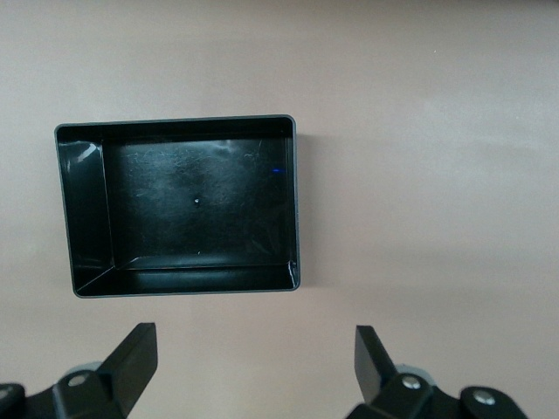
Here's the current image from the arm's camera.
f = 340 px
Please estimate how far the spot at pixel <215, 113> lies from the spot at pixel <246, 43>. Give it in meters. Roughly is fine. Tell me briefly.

0.12 metres

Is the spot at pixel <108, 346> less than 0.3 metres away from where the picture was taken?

No.

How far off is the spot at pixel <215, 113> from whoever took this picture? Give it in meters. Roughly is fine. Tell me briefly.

It's roughly 0.54 metres from the lens.

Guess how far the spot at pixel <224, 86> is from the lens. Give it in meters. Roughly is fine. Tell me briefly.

Depth: 0.53 metres.

